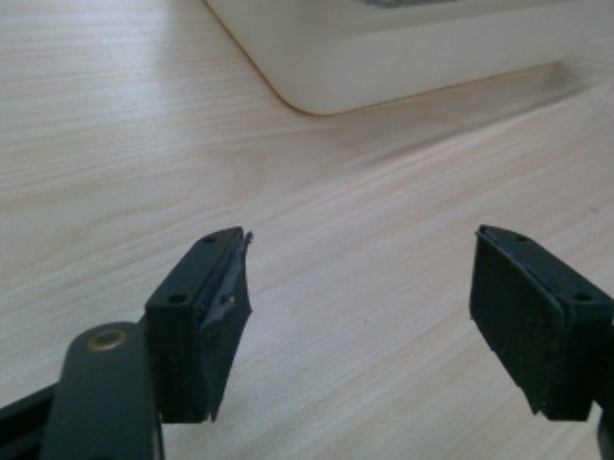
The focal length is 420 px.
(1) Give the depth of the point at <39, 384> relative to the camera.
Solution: 130 millimetres
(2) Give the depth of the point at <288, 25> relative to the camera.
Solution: 193 millimetres
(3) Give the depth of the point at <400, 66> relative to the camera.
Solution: 220 millimetres
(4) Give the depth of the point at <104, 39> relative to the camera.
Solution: 223 millimetres
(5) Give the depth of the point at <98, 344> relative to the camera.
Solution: 68 millimetres
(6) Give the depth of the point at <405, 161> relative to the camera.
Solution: 226 millimetres
